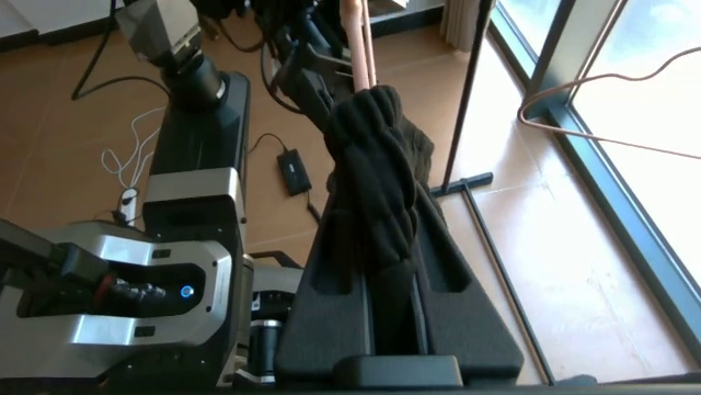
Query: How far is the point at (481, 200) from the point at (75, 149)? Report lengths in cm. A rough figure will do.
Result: 209 cm or so.
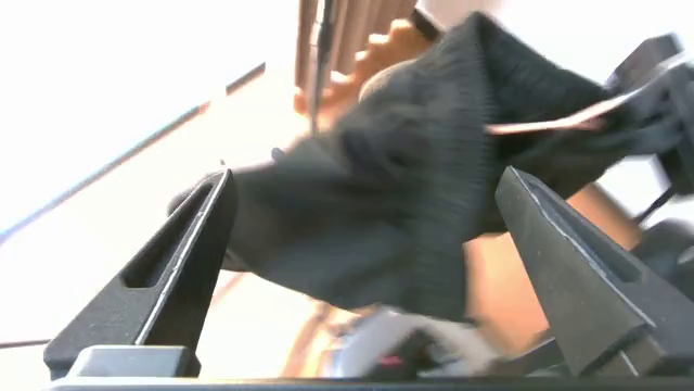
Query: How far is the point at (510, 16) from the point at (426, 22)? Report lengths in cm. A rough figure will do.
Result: 36 cm or so.
